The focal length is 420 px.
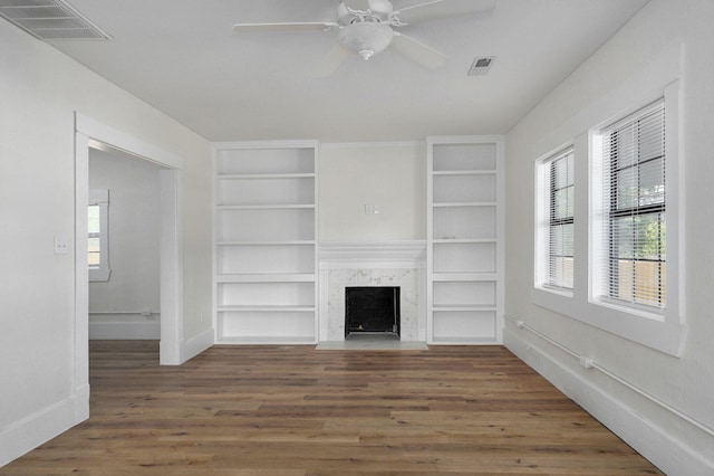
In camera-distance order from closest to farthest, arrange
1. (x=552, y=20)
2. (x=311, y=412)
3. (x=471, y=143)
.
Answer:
(x=552, y=20), (x=311, y=412), (x=471, y=143)

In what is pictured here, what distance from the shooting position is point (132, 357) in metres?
4.82

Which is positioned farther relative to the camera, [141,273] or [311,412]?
[141,273]

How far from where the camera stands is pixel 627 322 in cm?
261

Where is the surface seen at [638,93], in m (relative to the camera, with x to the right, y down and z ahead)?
(1.68, -0.86, 2.50)

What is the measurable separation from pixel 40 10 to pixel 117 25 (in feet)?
1.23

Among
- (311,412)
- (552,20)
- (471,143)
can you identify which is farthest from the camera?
(471,143)

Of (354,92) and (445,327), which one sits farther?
(445,327)

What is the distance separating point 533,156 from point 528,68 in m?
1.21

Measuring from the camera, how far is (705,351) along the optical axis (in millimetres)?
2002

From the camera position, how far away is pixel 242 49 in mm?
2852

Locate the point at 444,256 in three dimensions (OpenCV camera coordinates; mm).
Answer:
(1148, 241, 5492)

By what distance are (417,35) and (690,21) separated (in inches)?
55.9

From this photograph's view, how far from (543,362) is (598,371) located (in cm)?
98

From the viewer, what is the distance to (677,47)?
7.15ft

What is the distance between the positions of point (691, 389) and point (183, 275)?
4420mm

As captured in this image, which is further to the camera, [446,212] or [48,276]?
[446,212]

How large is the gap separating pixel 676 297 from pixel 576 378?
1373 mm

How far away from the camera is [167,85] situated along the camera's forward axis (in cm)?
347

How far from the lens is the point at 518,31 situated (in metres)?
2.65

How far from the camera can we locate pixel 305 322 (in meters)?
5.61

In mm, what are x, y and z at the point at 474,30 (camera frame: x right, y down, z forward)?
(738, -1297, 2625)

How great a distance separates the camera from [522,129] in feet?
15.0
